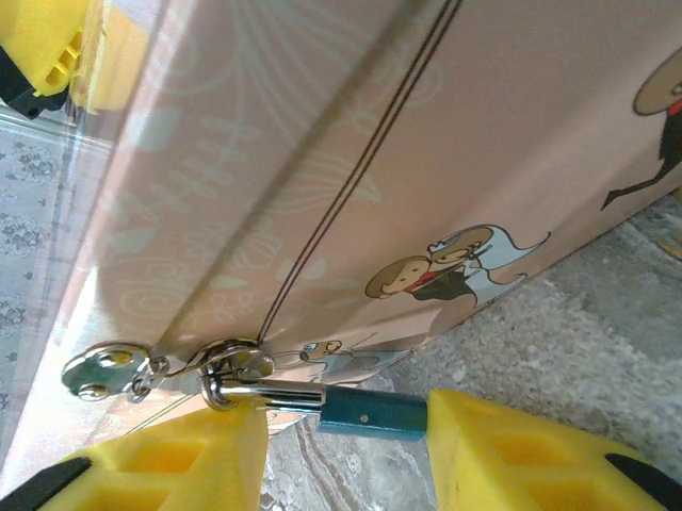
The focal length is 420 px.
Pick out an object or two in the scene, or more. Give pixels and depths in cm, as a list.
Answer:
- padlock [373,413]: 9.0 cm
- metal hasp [226,367]: 8.3 cm

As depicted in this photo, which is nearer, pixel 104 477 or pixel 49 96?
pixel 104 477

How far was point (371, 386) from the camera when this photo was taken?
0.127m

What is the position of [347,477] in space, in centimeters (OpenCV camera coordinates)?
(0.2, 6.9, 12.9)

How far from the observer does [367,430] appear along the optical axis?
0.295 feet

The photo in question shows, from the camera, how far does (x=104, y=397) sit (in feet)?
0.247

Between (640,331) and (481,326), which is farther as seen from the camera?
(481,326)

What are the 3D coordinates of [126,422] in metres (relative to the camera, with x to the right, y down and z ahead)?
(-0.050, 0.039, 0.096)

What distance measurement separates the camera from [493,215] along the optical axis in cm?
7.0

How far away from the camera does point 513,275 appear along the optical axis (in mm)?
89

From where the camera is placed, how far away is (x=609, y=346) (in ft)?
0.260

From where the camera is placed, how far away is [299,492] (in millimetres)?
146

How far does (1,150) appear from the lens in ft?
2.029

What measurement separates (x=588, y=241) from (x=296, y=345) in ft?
0.212

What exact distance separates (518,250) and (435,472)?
5.0 cm

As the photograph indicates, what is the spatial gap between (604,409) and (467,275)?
0.117 feet
